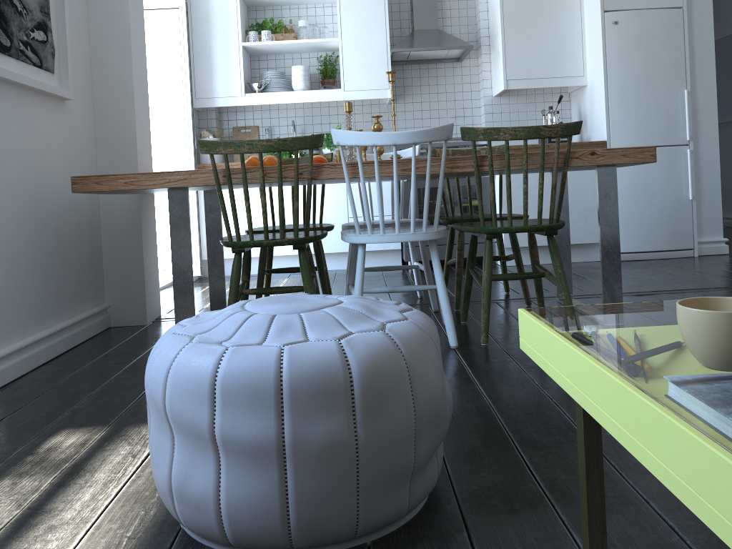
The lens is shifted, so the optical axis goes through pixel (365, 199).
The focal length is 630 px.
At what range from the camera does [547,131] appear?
2319 millimetres

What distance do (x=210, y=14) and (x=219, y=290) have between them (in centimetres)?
268

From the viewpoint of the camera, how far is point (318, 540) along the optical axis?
1.03m

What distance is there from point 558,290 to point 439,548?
7.44 ft

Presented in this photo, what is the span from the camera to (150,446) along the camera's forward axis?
3.85 ft

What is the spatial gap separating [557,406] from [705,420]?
25.0 ft

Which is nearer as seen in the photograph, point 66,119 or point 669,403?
point 66,119

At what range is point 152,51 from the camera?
14.2 metres

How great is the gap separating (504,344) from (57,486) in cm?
155

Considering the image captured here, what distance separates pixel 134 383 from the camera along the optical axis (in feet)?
6.92

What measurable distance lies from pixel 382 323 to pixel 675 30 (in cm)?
427

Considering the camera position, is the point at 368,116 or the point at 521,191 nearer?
the point at 521,191

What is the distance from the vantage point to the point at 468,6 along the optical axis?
5.36 m

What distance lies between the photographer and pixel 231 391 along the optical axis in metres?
1.02

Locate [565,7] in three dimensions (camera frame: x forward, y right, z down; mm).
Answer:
(4852, 1540, -1480)

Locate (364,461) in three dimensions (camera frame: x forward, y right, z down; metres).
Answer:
(1.03, 0.00, 0.43)

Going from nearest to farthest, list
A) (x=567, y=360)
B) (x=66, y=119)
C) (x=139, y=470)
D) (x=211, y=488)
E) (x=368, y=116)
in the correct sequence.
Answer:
(x=567, y=360) < (x=211, y=488) < (x=139, y=470) < (x=66, y=119) < (x=368, y=116)

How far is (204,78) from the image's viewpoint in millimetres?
4956

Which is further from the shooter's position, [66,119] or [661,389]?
[661,389]

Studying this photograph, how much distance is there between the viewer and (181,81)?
1327 centimetres

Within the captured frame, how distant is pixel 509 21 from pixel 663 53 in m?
1.13

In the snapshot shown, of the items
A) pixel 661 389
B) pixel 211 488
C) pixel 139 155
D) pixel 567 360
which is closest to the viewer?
pixel 567 360

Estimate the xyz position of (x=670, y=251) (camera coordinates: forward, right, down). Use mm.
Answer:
(4550, 2204, 380)
